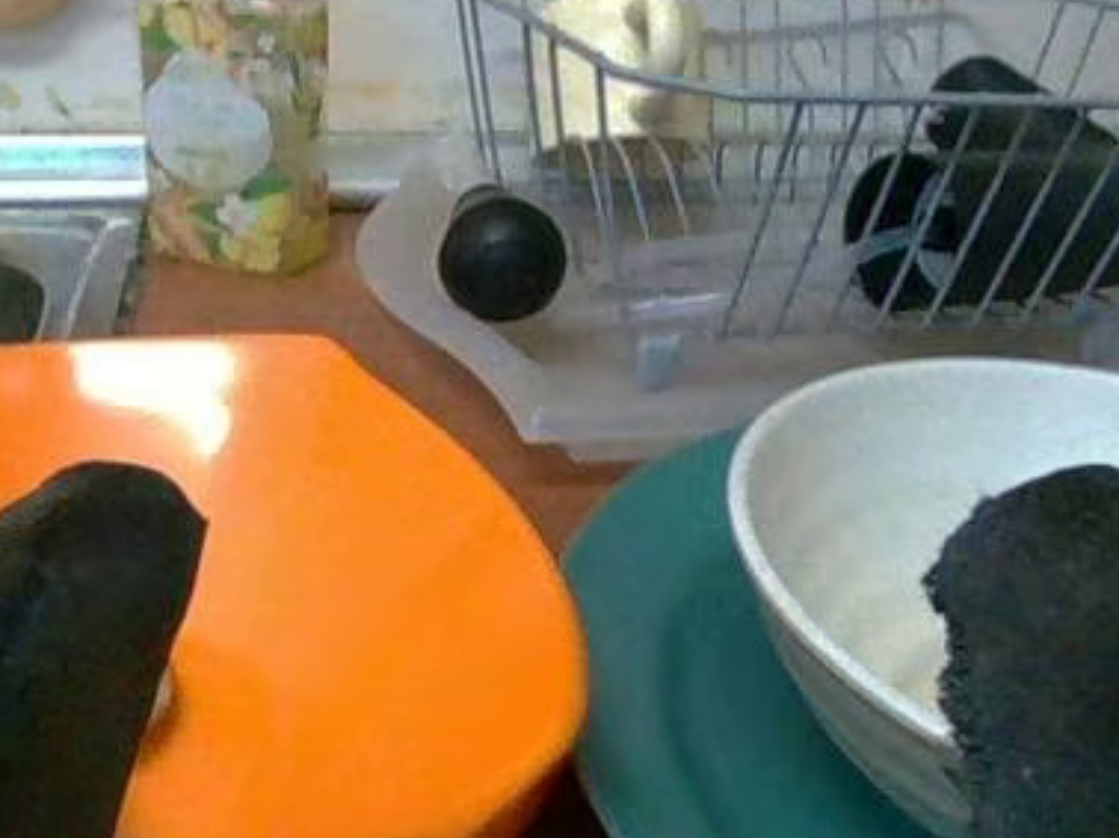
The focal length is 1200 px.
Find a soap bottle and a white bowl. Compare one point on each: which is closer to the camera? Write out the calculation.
Soap bottle: pixel (235, 37), depth ≈ 48.7 cm
White bowl: pixel (859, 472), depth ≈ 28.1 cm
Compare the depths: 28.1 < 48.7
Answer: white bowl
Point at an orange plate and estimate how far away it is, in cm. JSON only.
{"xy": [380, 641], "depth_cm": 25.1}
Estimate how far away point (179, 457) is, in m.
0.296
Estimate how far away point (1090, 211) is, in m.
0.441
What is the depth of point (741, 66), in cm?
64.0
